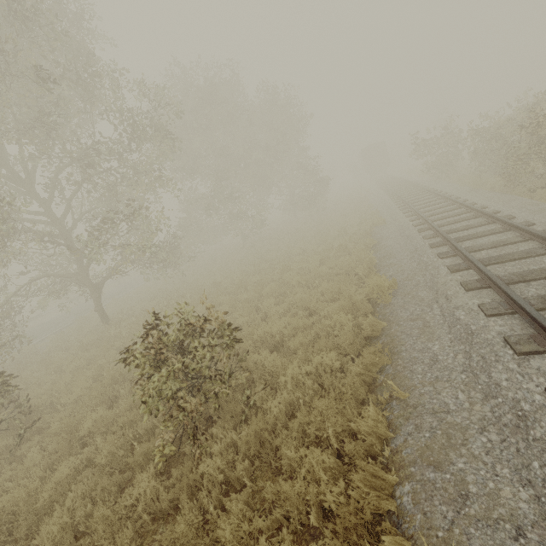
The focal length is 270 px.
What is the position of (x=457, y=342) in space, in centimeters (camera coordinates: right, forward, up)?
(307, 454, -116)

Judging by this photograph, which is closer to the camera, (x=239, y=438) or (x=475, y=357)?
(x=475, y=357)

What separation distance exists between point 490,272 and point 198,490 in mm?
6616

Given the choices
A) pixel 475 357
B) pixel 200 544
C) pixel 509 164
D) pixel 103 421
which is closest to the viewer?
pixel 200 544

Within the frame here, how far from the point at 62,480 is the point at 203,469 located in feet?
10.5

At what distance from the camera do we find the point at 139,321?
1260 centimetres

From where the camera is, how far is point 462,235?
8.50 metres

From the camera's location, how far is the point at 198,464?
4730 millimetres

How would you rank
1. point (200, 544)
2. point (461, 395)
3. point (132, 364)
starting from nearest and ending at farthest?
point (200, 544)
point (461, 395)
point (132, 364)

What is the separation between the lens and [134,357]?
4.96 m

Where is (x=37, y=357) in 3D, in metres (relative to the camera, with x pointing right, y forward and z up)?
(-11.64, 13.52, -4.20)

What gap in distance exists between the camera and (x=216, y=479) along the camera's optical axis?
403 centimetres

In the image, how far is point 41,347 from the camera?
16031 millimetres

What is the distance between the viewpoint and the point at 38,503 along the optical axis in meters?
4.45

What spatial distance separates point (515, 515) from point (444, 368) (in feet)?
6.38

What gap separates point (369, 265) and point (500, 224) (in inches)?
151

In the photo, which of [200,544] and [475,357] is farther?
[475,357]

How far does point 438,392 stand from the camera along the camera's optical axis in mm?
3799

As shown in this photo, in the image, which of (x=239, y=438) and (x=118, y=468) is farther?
(x=118, y=468)

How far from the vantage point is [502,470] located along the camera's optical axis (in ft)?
8.94

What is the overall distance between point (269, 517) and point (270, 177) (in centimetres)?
2323

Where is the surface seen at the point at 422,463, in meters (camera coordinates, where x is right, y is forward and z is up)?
(1.68, 3.06, -2.14)

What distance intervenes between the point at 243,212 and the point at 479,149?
15725 millimetres
